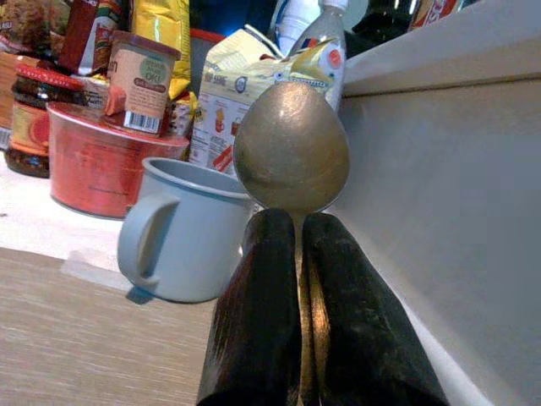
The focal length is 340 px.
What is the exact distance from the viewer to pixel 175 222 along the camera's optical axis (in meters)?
0.21

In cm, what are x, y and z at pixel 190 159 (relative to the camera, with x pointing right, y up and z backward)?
(-9.4, 4.7, -40.1)

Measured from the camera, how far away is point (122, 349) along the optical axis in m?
0.17

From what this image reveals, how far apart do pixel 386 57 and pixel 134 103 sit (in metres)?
0.24

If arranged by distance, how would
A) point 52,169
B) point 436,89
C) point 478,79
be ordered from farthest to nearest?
point 52,169 → point 436,89 → point 478,79

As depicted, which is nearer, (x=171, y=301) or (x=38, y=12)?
(x=171, y=301)

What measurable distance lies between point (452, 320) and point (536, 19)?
0.16m

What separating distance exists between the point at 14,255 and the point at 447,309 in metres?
0.28

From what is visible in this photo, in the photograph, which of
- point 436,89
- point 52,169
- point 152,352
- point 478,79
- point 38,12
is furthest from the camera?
point 38,12

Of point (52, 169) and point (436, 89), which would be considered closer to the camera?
point (436, 89)

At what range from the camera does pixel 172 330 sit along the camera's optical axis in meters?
0.20

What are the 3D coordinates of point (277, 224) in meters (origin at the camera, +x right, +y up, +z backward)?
(0.002, -0.007, -0.090)

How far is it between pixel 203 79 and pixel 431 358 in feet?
1.09

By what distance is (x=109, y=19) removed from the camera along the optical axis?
1.282 feet

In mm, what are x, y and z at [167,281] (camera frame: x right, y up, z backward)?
(-66, -52, -217)

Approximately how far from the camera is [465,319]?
193 mm

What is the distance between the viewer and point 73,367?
0.501 feet

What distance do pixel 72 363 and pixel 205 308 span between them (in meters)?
0.09

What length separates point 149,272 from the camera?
215 mm

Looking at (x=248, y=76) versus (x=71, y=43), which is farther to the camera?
(x=71, y=43)

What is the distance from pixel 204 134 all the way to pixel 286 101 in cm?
26.6

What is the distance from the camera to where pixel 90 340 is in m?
0.17

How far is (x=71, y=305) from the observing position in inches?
7.52
